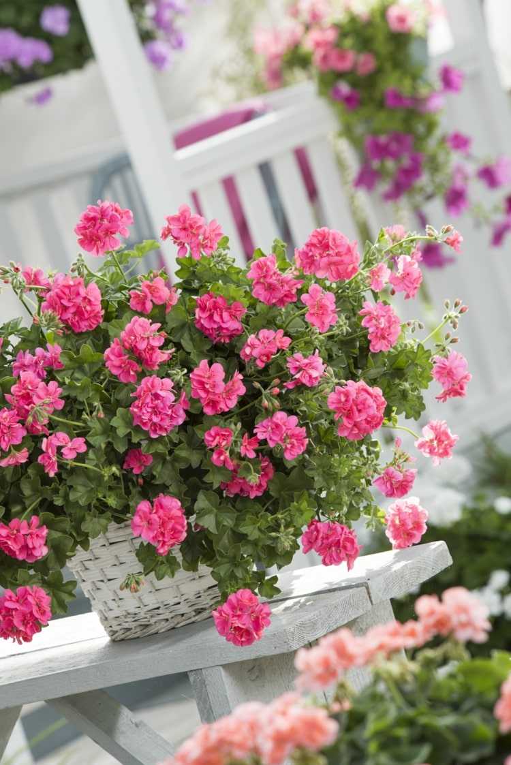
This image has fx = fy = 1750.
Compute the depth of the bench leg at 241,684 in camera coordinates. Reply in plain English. The bench leg at 241,684 sits about 2.17 metres away.
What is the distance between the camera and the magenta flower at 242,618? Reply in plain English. The magenta flower at 242,618 sits about 2.07 metres away.
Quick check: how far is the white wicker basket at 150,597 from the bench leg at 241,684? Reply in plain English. Around 0.16 metres.
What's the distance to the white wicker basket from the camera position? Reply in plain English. Approximately 2.22 metres.
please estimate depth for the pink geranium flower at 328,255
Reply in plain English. Close to 2.16 metres.
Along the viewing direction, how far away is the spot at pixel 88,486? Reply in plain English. Depth: 2.10 metres.
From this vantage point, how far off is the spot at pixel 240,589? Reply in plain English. It's about 2.11 metres away.
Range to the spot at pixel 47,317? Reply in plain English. 2.10 metres from the camera.
